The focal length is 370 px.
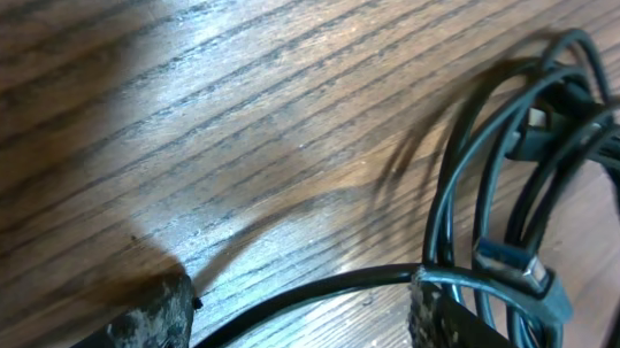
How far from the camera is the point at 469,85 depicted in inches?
4.89

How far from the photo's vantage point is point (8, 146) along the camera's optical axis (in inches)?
2.63

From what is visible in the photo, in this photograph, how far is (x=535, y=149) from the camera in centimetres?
14.0

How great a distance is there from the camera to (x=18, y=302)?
78 millimetres

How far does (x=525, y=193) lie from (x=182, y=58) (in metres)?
0.13

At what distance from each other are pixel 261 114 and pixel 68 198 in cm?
4.5

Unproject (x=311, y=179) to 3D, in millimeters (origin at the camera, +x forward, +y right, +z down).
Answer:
(105, 0, 2)

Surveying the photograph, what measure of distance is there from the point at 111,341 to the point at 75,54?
0.166 feet

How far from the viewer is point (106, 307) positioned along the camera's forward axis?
0.288 feet

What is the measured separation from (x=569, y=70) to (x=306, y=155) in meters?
0.11

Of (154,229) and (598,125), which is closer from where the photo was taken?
(154,229)

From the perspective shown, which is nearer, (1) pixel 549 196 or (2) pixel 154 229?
(2) pixel 154 229

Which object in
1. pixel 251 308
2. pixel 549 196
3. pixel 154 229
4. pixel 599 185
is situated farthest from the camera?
pixel 599 185

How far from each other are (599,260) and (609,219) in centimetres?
3.6

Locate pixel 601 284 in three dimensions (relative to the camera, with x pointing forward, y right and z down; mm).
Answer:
(274, 213, 81)

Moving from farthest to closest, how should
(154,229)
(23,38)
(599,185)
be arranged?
1. (599,185)
2. (154,229)
3. (23,38)

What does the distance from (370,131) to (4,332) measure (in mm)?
99

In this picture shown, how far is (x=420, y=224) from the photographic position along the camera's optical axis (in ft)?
0.45

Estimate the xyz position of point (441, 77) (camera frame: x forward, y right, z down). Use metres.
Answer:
(0.116, 0.041, -0.030)

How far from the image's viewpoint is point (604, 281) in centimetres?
27.7

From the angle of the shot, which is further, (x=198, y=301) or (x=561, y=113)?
(x=561, y=113)

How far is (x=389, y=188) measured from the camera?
0.402 ft

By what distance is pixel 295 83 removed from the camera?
91 mm
